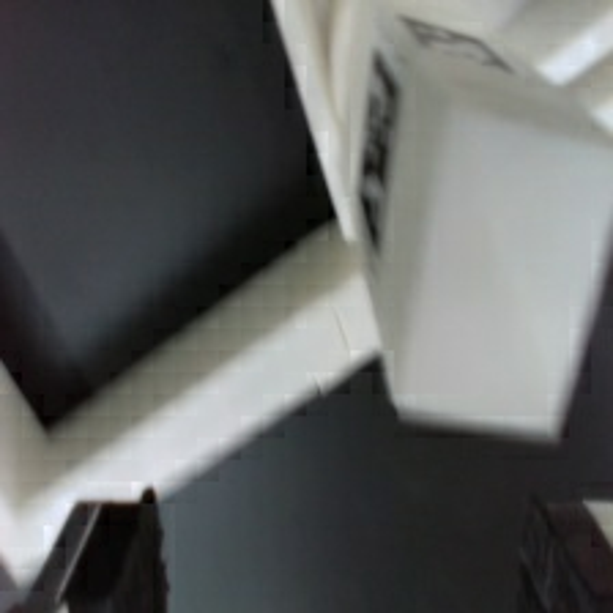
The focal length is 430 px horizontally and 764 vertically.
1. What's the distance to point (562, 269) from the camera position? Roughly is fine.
Estimated at 7 cm.
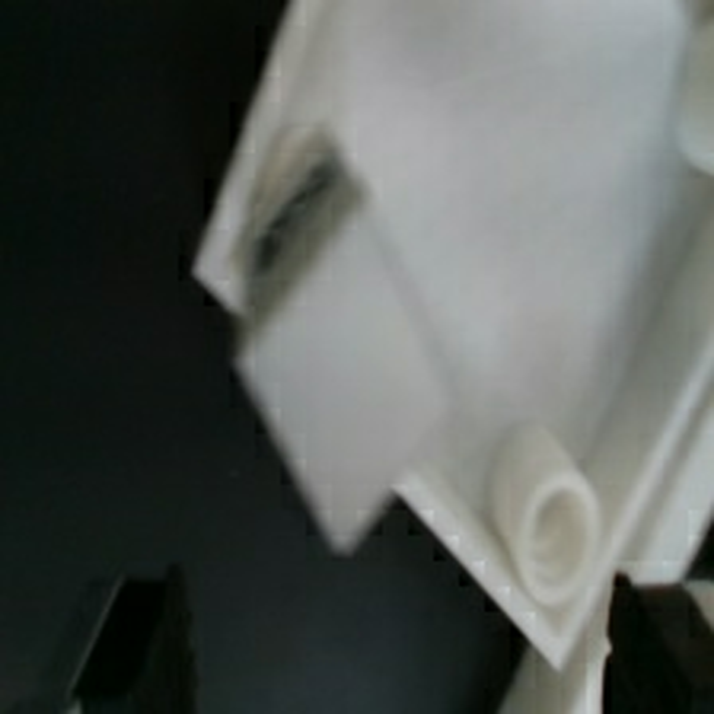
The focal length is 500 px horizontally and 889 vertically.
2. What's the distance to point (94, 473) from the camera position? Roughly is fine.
Estimated at 19 cm.
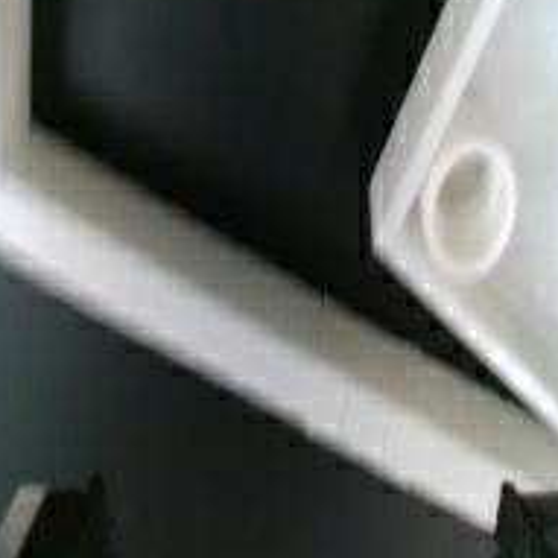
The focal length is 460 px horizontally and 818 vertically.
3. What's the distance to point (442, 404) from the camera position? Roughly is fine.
Estimated at 22 cm.
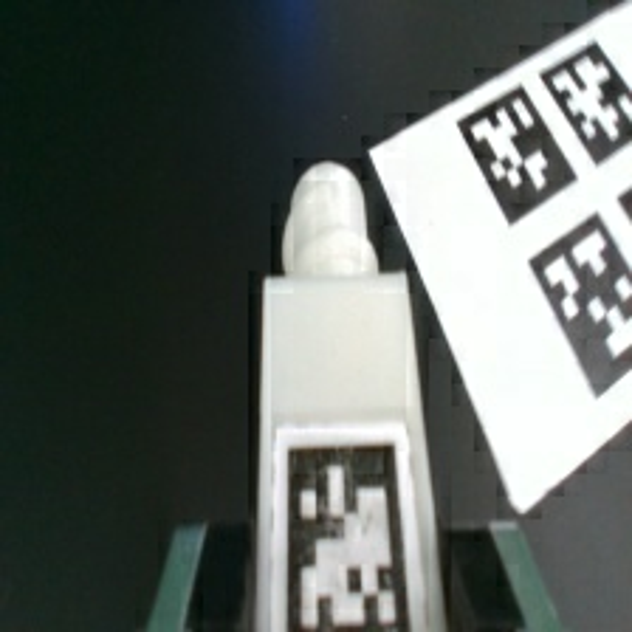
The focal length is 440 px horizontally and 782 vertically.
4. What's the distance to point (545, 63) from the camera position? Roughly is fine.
Estimated at 28 cm.
